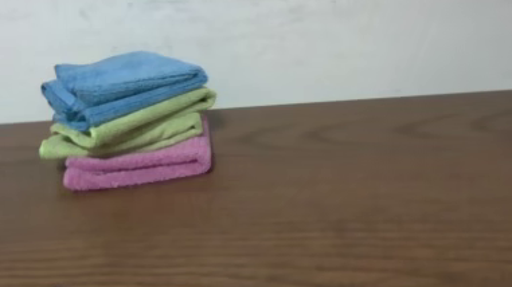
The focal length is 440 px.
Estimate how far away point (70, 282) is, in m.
0.35
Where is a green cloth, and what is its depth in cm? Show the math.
Position in the image: (165, 124)
Opposite edges: (39, 152), (198, 113)
Span in pixels = √((198 − 39)² + (152 − 113)²) = 164 px
Actual span ≈ 17.8 cm
Distance from the camera = focal length × actual span / span in pixels = 440 × 17.8 / 164 = 47.8 cm
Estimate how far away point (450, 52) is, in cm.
62.8
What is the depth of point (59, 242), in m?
0.39
